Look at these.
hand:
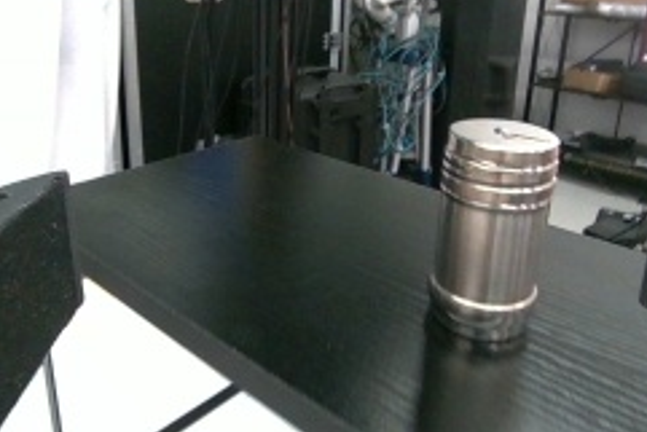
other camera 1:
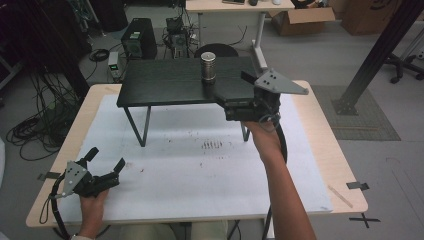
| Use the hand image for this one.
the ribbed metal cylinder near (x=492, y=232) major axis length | 8.7 cm |
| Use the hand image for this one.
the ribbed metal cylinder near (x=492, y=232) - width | 3.8 cm |
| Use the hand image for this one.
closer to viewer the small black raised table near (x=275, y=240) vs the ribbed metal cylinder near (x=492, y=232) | The ribbed metal cylinder |
